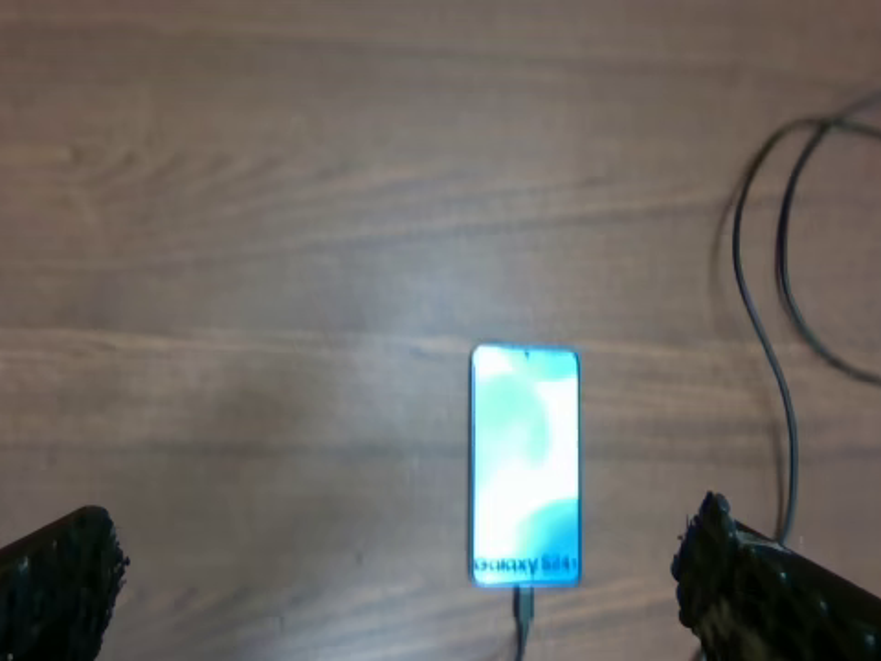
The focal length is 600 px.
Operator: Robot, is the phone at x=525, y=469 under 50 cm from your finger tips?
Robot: yes
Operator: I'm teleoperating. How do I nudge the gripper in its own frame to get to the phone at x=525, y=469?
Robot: right by 7.7 cm, down by 18.7 cm, forward by 24.8 cm
